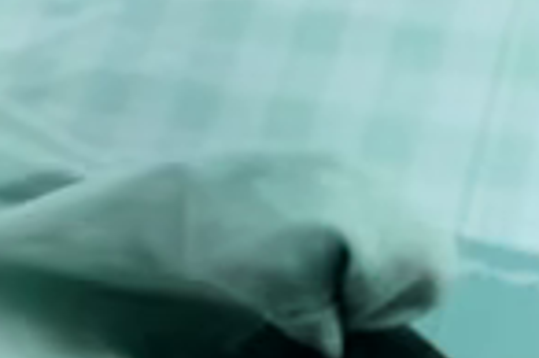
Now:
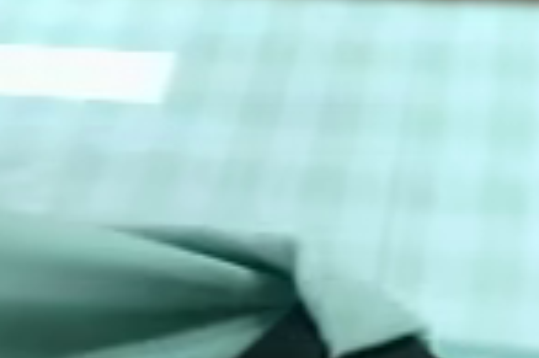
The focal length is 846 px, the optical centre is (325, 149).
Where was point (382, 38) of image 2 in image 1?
out of view
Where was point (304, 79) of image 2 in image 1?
out of view
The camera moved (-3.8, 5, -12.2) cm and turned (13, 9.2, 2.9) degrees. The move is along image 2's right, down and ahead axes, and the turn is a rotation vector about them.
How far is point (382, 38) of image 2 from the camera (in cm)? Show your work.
In image 1: out of view, so can't triangulate
Estimated depth: about 80.7 cm
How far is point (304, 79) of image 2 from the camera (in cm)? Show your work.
In image 1: out of view, so can't triangulate
Estimated depth: about 79.3 cm
